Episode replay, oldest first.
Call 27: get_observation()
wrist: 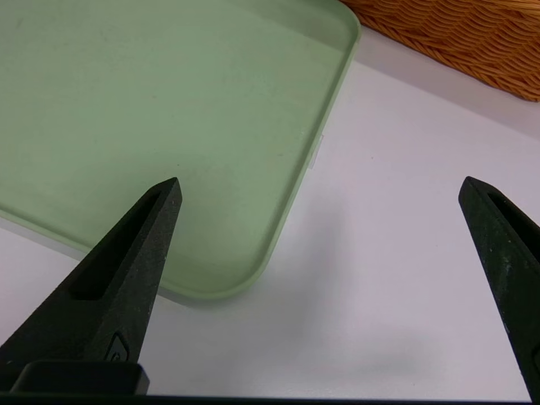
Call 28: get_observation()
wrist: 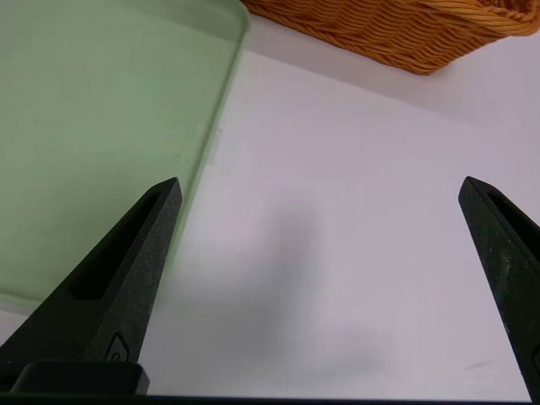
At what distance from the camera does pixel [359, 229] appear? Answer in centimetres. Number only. 24.6
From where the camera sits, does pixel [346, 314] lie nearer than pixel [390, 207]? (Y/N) Y
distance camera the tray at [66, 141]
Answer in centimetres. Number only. 22.9
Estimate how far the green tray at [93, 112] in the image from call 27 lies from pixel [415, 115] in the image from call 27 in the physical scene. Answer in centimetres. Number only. 23.3
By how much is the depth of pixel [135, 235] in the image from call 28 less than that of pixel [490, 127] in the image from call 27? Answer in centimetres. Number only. 19.3
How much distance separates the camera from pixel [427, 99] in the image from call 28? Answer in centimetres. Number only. 32.1
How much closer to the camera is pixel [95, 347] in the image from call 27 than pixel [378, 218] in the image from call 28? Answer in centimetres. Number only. 18.7
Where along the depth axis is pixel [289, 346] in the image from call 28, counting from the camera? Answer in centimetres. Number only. 20.3
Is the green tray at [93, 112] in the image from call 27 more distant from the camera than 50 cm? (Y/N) N
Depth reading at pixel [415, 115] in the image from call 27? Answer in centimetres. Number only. 28.3
